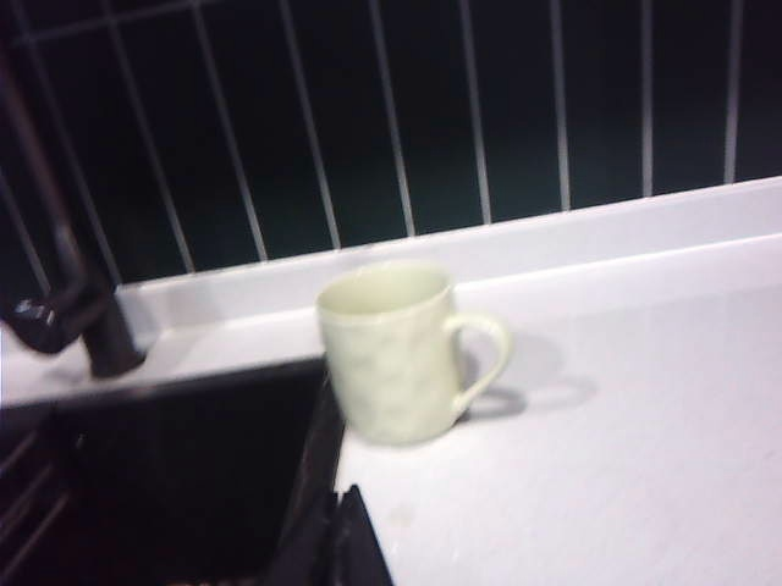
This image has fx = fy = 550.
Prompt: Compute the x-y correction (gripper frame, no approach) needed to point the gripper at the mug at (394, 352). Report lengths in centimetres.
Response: 0.3 cm right, 11.3 cm down.

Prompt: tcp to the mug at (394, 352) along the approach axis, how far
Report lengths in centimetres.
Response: 18.9 cm forward.

